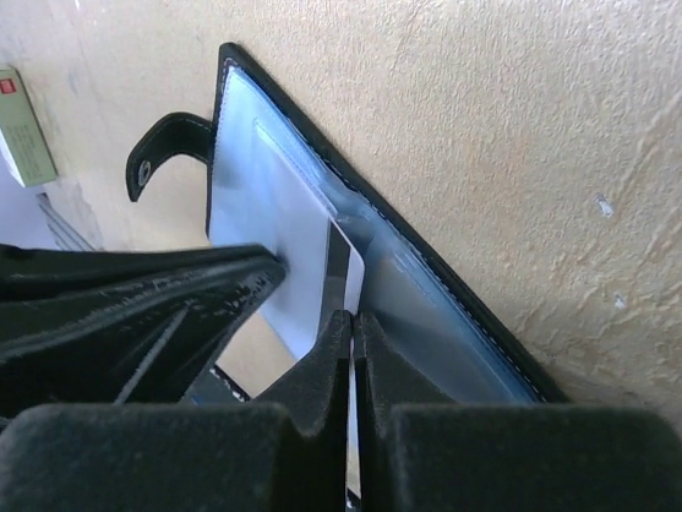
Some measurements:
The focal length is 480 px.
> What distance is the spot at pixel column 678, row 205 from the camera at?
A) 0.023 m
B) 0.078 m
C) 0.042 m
B
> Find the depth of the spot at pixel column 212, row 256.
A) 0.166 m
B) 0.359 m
A
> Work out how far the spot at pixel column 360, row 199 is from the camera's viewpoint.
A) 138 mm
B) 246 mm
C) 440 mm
A
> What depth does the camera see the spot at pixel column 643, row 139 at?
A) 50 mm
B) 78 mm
B
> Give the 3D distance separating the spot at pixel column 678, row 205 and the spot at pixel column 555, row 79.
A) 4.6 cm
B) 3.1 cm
B
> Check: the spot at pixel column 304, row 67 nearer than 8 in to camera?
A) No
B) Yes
B
